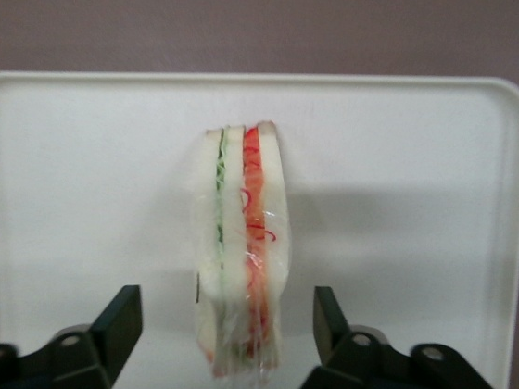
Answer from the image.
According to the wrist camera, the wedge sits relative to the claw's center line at 1.9 centimetres up.
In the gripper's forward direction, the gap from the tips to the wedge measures 3.4 centimetres.
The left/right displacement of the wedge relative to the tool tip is 0.4 centimetres right.
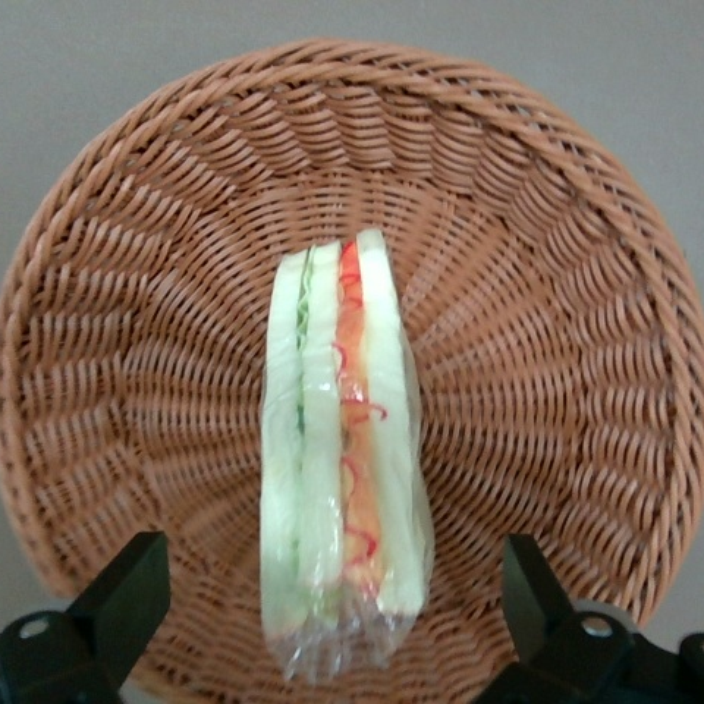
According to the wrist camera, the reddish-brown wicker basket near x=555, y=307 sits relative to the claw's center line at 5.9 centimetres up.
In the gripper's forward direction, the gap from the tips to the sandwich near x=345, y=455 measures 1.8 centimetres.
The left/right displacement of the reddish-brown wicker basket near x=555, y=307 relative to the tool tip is 9.1 centimetres right.
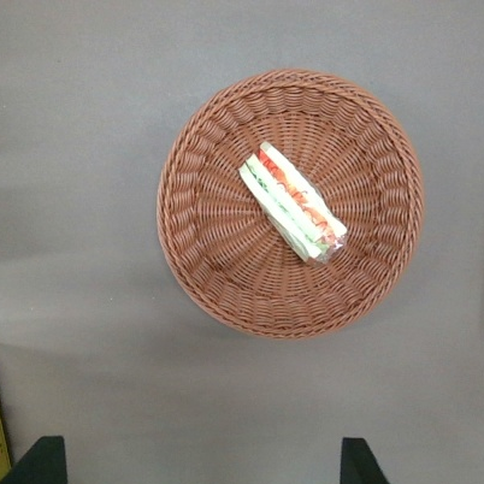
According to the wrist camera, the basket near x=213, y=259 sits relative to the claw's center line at 2.7 centimetres up.
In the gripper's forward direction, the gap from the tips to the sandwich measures 33.3 centimetres.
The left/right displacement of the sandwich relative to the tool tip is 6.8 centimetres right.
